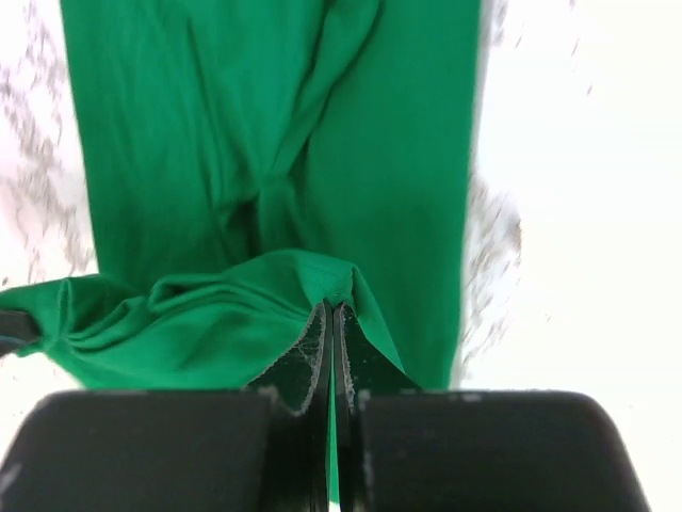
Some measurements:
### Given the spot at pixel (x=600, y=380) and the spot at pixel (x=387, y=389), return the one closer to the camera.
the spot at pixel (x=387, y=389)

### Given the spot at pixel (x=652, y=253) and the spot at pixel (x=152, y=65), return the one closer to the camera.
the spot at pixel (x=652, y=253)

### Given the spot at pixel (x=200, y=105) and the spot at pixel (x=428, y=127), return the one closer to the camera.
the spot at pixel (x=428, y=127)

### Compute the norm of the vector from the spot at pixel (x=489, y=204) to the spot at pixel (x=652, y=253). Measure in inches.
2.6 inches

